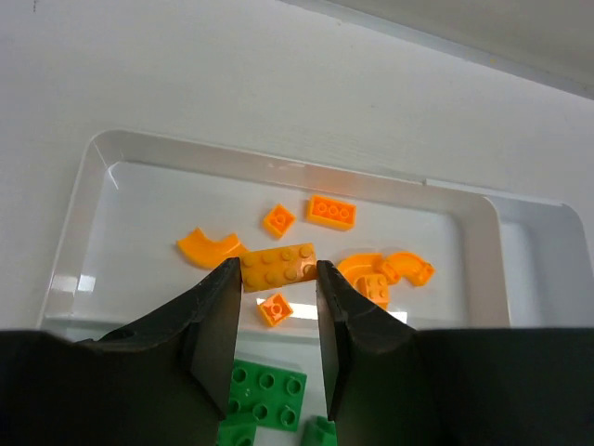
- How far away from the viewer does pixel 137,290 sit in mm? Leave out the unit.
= 206
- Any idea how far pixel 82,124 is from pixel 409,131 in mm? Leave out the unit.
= 238
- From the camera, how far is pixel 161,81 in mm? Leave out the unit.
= 250
